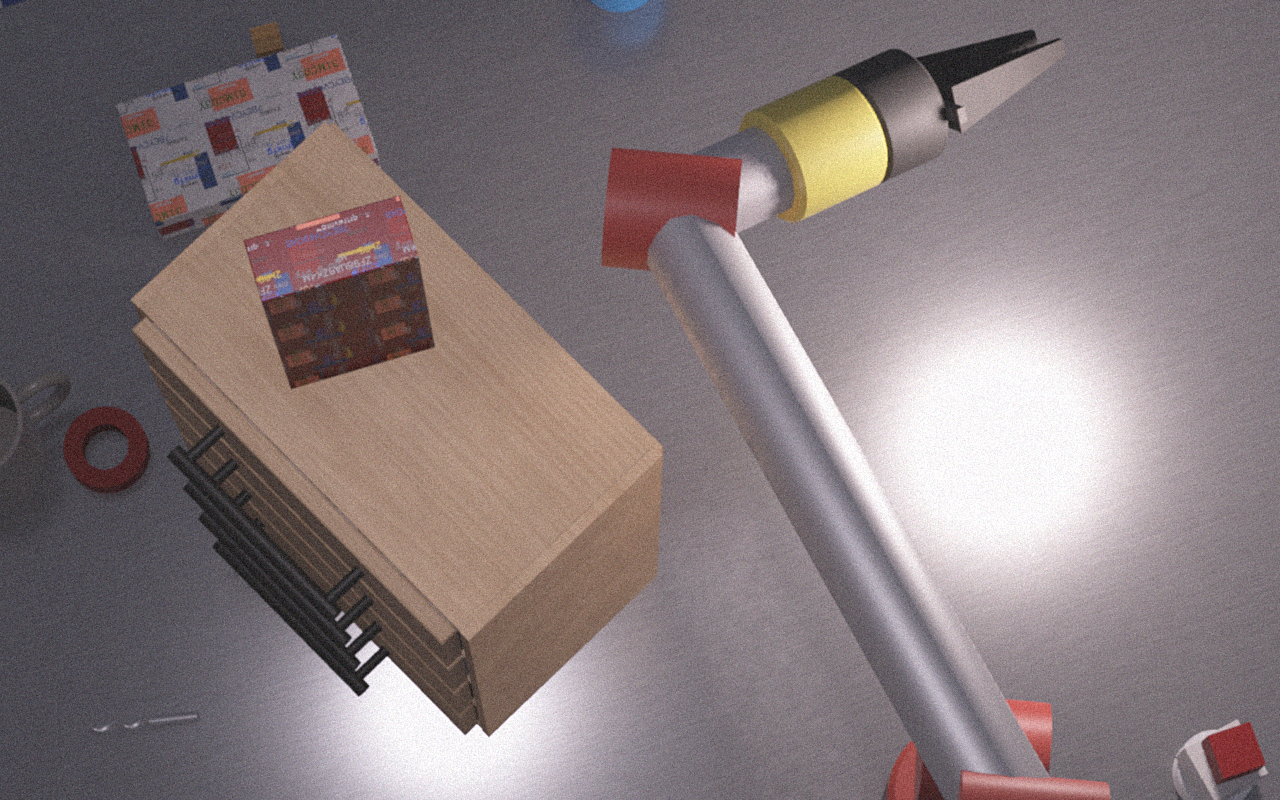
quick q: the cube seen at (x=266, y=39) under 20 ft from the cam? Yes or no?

yes

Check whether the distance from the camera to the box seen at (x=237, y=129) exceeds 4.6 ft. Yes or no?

yes

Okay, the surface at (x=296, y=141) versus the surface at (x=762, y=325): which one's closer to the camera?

the surface at (x=762, y=325)

